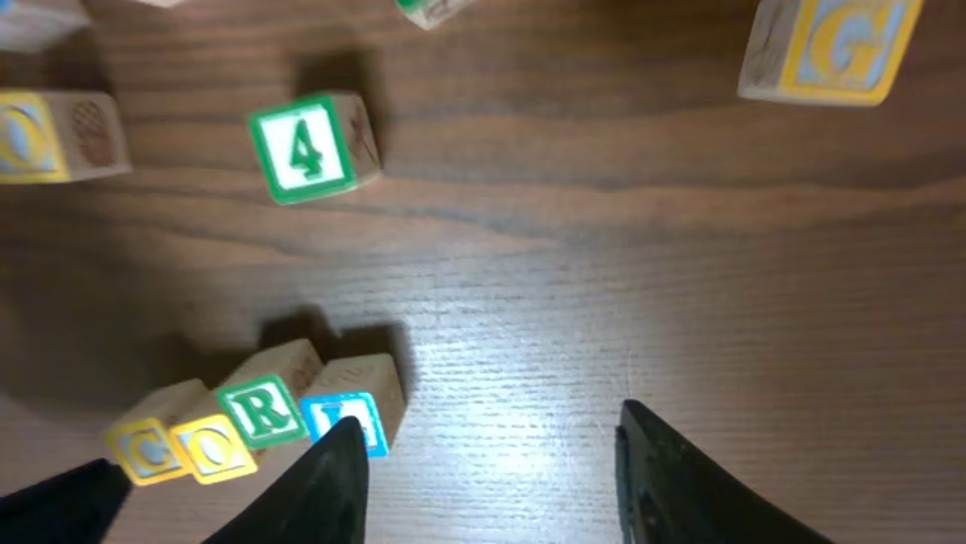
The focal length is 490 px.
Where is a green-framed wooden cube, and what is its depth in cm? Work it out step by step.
Location: (313, 133)
Edges: (262, 164), (371, 131)
Span in pixels = sqrt((371 - 262)^2 + (164 - 131)^2) = 114 px
True span: about 3.9 cm
Depth = focal length * true span / span in pixels = 490 * 3.9 / 114 = 16.8 cm
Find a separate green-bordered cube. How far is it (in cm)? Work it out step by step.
Location: (257, 402)
Edges: (247, 383), (277, 444)
Span in pixels = sqrt((277 - 247)^2 + (444 - 383)^2) = 68 px
True span: about 2.8 cm
Depth = focal length * true span / span in pixels = 490 * 2.8 / 68 = 20.2 cm
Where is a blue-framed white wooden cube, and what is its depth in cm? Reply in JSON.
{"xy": [323, 408], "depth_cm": 18.8}
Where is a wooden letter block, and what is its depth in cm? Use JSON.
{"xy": [826, 44], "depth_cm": 13.2}
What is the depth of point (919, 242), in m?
0.176
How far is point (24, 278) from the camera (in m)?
0.219
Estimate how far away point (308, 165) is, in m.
0.158
